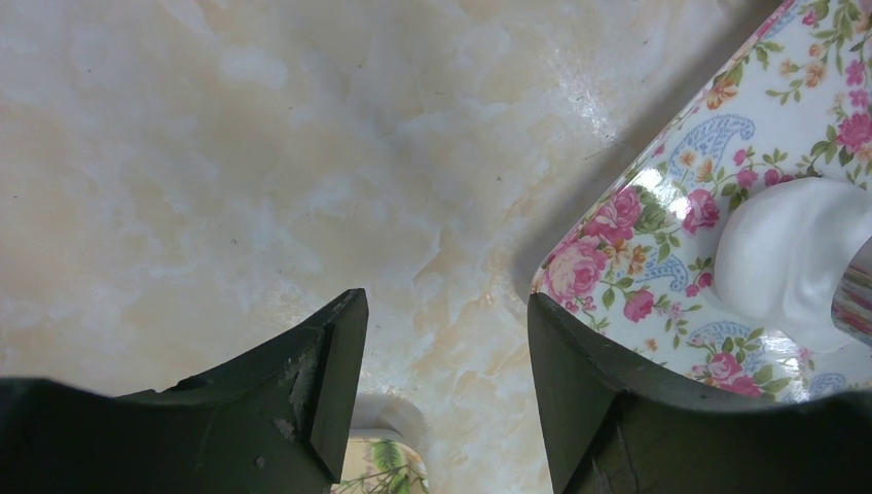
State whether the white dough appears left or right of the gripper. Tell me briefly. Right, I think.
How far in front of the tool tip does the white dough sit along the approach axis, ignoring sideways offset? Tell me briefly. 4.7 cm ahead.
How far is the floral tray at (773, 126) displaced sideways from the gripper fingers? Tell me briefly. Approximately 14.5 cm right.
